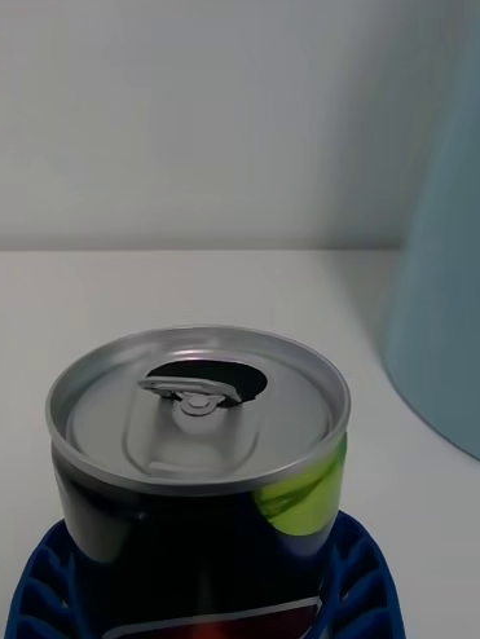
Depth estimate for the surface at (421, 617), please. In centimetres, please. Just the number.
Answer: 16.3
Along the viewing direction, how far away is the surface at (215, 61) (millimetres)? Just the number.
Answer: 261
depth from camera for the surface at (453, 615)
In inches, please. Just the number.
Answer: 6.5
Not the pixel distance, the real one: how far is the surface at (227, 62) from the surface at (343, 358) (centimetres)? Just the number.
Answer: 16.0
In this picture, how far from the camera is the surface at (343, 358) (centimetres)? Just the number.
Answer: 26.0
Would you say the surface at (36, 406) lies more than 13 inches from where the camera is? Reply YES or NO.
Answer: NO.
